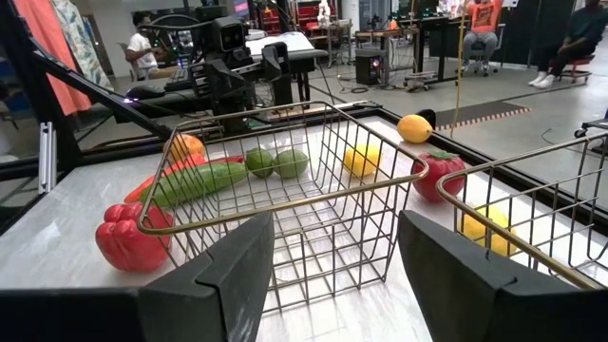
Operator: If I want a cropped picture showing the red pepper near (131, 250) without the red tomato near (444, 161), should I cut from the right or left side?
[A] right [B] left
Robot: A
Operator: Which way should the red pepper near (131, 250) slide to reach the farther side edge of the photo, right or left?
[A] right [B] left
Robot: A
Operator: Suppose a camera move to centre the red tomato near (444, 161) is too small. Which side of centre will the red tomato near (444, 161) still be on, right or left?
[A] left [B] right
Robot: B
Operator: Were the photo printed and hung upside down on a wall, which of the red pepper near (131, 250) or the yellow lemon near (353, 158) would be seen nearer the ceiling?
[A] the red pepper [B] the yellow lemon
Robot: A
